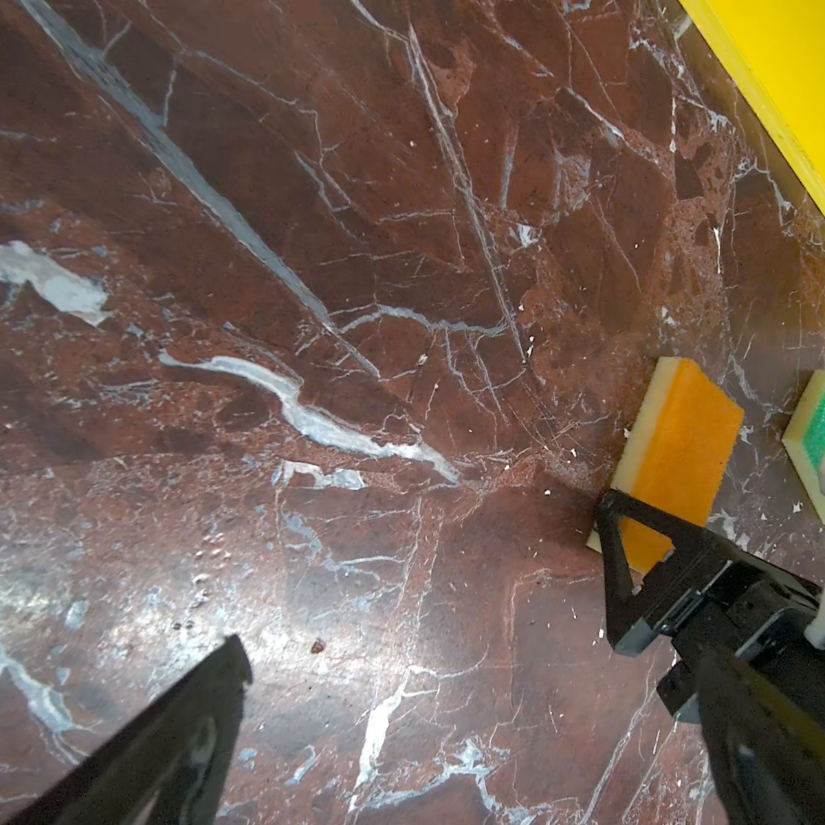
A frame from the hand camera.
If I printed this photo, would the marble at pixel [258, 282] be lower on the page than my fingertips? no
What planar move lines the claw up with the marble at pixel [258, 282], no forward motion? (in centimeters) 7.7 cm left / 5.1 cm up
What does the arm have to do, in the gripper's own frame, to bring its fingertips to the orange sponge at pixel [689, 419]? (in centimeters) 12.8 cm right / 3.7 cm down / 17.3 cm forward
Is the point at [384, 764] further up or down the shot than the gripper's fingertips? down
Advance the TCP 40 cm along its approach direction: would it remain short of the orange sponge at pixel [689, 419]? no
